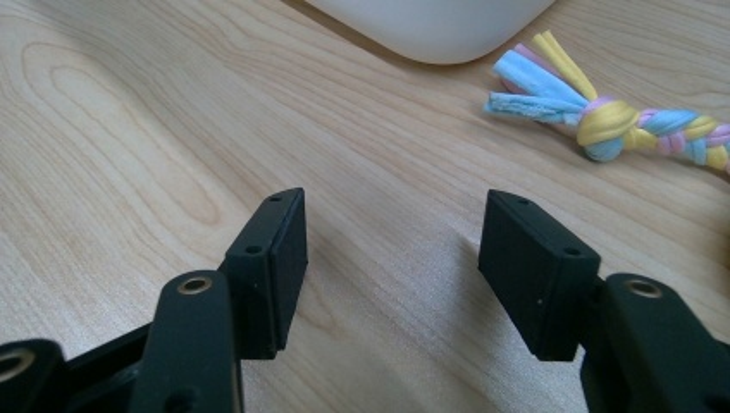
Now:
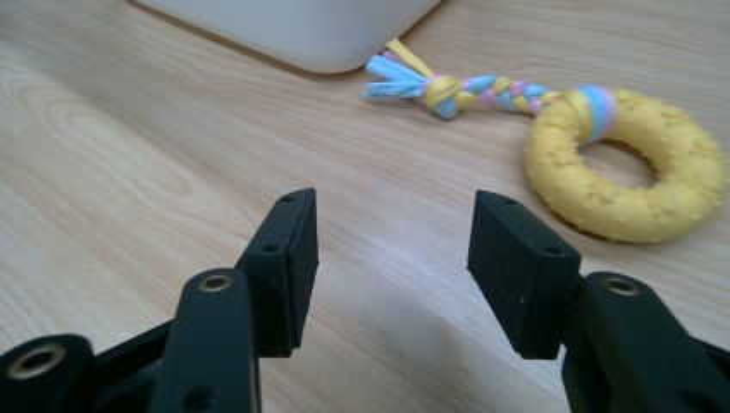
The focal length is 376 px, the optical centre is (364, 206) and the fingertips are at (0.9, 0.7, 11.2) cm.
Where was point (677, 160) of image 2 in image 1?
out of view
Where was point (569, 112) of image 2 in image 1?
out of view
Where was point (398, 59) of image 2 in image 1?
[546, 63]
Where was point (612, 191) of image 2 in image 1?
out of view
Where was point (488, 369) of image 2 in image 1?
out of view
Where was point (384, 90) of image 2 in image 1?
[520, 107]
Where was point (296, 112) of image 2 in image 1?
[378, 115]
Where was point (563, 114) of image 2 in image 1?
out of view
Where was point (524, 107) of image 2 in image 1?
[720, 163]
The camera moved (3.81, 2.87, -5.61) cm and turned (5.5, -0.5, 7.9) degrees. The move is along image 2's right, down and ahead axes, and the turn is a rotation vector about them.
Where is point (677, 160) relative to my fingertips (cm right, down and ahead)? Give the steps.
Match in image 1: out of view, so can't triangulate
Depth by eye ~ 13.9 cm
Right of the camera = (x - centre x) * depth / focal length = (677 - 364) * 13.9 / 376 = 11.6 cm
Down from the camera = (y - centre y) * depth / focal length = (160 - 206) * 13.9 / 376 = -1.7 cm
Offset = (right, down, depth) - fingertips = (11.6, -1.7, 13.9) - (0.9, 0.7, 11.2) = (10.7, -2.4, 2.7) cm
Would closing now pinch that exact spot? no
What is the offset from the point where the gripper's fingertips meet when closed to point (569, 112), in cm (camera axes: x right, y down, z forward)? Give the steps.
Match in image 1: out of view, so can't triangulate
Depth by eye ~ 15.1 cm
Right of the camera = (x - centre x) * depth / focal length = (569 - 364) * 15.1 / 376 = 8.2 cm
Down from the camera = (y - centre y) * depth / focal length = (112 - 206) * 15.1 / 376 = -3.8 cm
Offset = (right, down, depth) - fingertips = (8.2, -3.8, 15.1) - (0.9, 0.7, 11.2) = (7.3, -4.5, 3.9) cm
Would closing now pinch that exact spot? no
